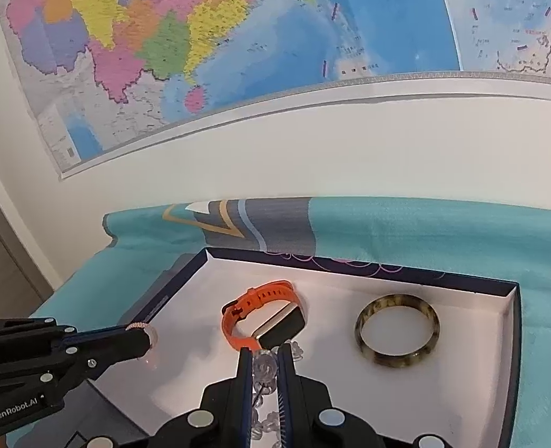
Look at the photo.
- point x=324, y=323 depth from viewpoint: 237 mm
- est. distance point x=324, y=323 to point x=201, y=356: 104 mm
- nearer item, point x=233, y=312 vs point x=66, y=339: Point x=66, y=339
- depth at point x=201, y=356: 244 mm
- measured depth of point x=204, y=205: 414 mm
